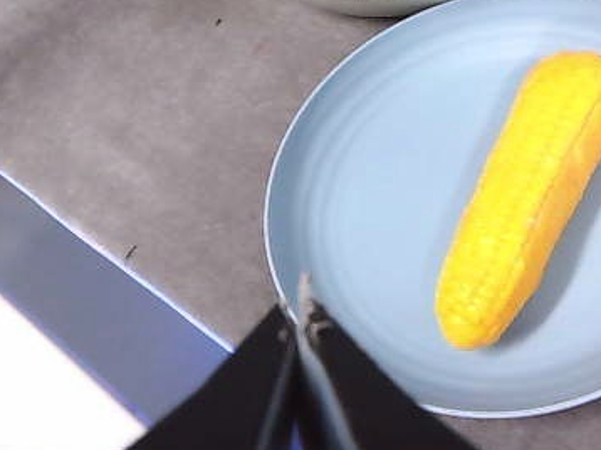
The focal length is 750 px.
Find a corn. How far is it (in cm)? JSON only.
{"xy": [566, 113], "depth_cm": 29.5}
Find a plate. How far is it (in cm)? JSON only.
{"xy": [380, 158], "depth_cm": 36.2}
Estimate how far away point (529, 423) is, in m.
0.280
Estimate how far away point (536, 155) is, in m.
0.292
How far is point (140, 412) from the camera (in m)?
0.370
